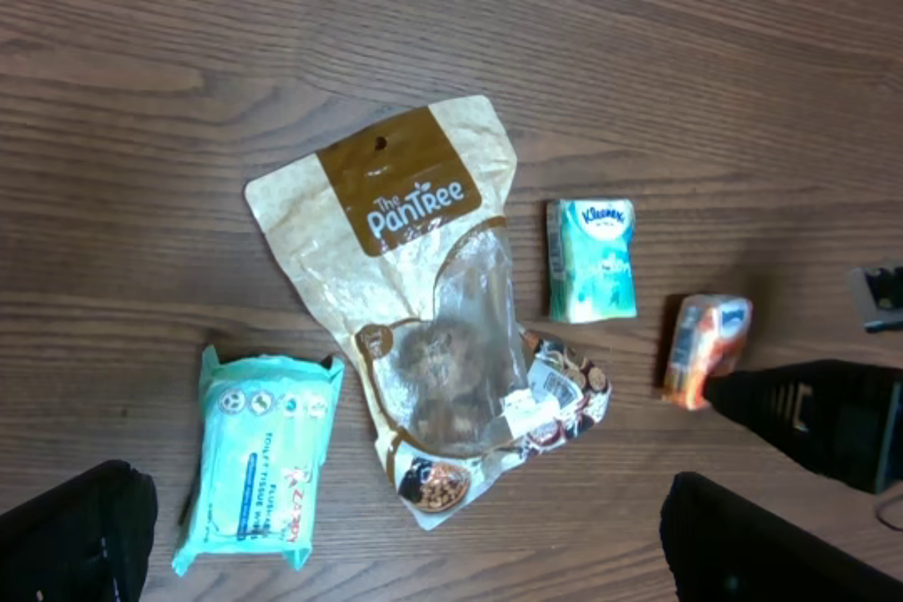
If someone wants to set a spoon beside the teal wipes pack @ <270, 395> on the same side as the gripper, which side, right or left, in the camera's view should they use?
Right.
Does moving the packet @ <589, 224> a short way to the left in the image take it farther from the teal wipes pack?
No.
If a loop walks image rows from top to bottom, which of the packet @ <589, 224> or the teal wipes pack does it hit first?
The packet.
